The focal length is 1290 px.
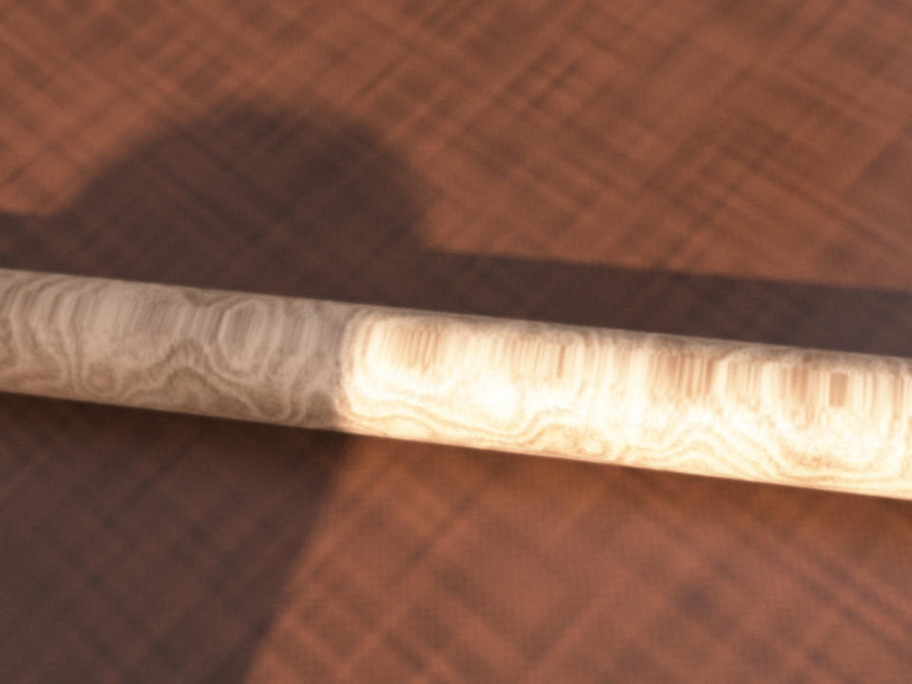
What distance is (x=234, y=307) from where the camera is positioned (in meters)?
0.247

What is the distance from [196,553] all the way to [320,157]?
96mm

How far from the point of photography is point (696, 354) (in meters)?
0.229

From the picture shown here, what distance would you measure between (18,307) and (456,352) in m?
0.088

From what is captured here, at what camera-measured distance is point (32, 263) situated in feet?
0.951

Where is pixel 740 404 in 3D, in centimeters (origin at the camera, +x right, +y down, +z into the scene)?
(4.9, 1.1, 22.4)

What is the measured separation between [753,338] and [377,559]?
0.086 metres

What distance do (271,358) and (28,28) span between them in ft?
0.462

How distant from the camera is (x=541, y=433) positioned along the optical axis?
23.3cm

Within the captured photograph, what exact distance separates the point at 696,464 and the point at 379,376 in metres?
0.059

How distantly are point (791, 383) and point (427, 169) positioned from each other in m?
0.103

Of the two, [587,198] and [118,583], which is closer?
[118,583]

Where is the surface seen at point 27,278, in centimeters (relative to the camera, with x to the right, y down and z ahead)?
(-8.6, -1.3, 25.8)

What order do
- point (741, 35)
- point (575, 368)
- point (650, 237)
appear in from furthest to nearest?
point (741, 35) → point (650, 237) → point (575, 368)

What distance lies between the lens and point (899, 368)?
22.4 cm

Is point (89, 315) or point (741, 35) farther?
point (741, 35)

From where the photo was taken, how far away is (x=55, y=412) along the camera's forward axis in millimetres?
270

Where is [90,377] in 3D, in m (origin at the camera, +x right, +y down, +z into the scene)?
(-0.071, 0.007, 0.250)

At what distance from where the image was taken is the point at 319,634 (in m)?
0.238

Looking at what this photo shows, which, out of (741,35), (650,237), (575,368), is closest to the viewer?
(575,368)

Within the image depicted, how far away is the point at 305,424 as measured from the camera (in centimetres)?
24.8

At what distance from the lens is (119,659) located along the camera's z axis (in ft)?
0.790
